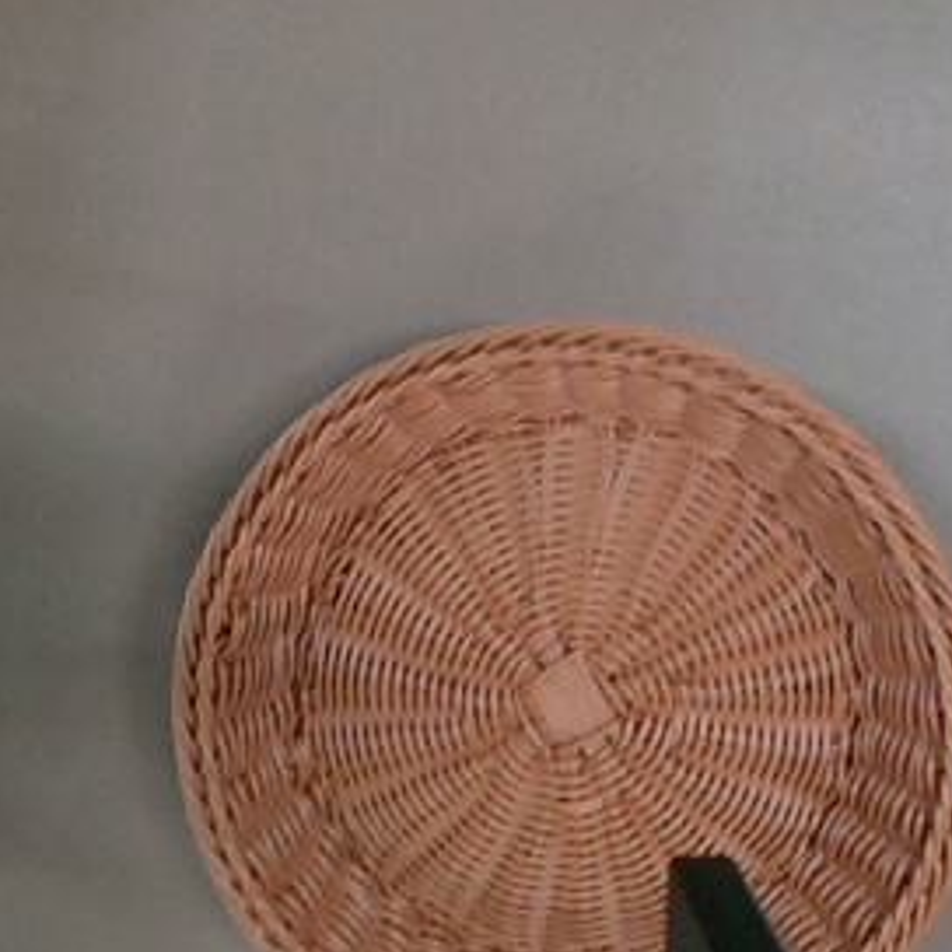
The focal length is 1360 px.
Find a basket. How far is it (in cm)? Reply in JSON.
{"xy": [568, 603], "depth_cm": 53.1}
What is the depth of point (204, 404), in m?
0.56
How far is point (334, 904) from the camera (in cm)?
53.4
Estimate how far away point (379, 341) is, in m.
0.54
